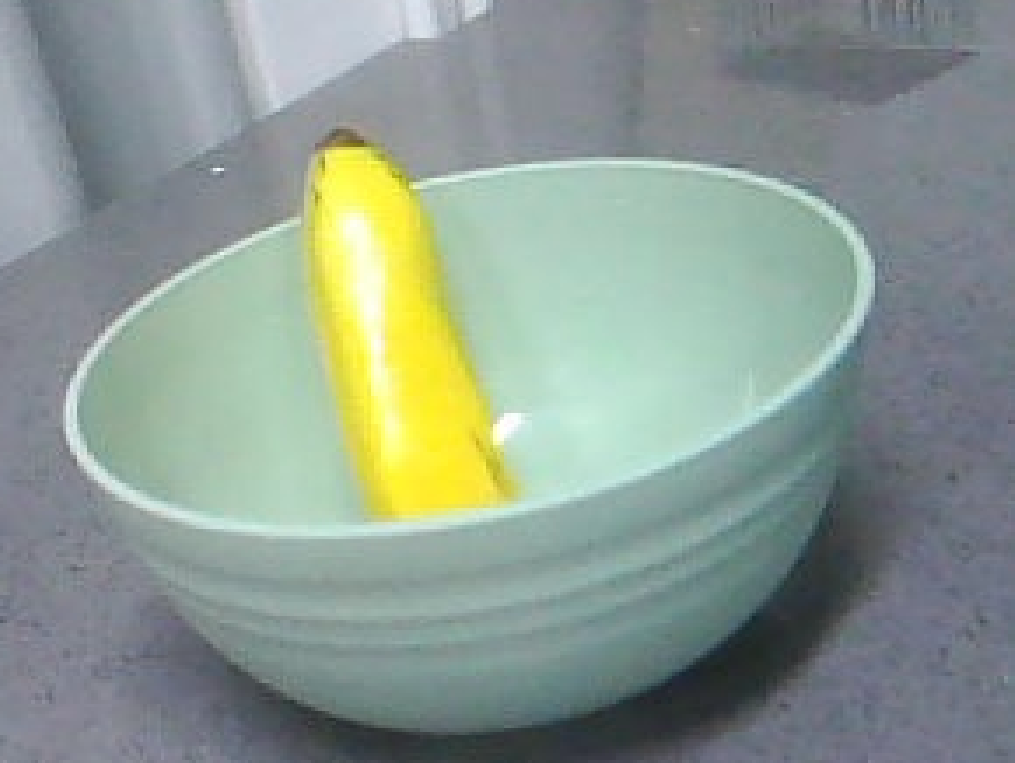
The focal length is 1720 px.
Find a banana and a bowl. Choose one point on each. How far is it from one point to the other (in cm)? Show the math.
Banana: at (411, 404), depth: about 45.1 cm
Bowl: at (659, 316), depth: about 48.2 cm
Difference in the image plane: about 7.5 cm
Depth difference = 48.2 - 45.1 = 3.1 cm
Distance = sqrt(difference in the image plane^2 + depth difference^2) = sqrt(7.5^2 + 3.1^2) = 8.1 cm
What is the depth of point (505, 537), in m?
0.332
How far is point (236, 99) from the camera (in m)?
0.904
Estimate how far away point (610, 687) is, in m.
0.383
